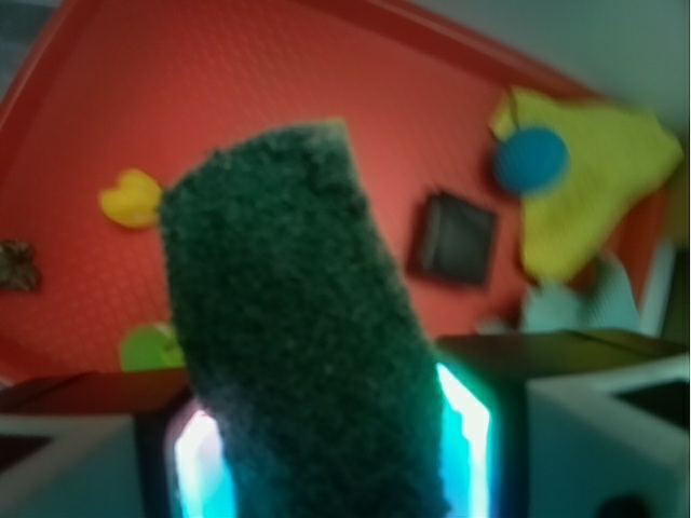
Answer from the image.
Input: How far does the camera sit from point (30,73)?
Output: The depth is 197 millimeters.
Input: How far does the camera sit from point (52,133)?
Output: The depth is 207 millimeters.
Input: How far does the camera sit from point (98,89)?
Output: The depth is 212 millimeters.
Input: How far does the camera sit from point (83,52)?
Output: The depth is 213 millimeters.
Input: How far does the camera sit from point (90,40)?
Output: The depth is 214 millimeters.
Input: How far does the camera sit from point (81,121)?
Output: The depth is 209 millimeters.
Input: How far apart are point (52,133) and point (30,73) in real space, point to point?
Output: 39 millimeters
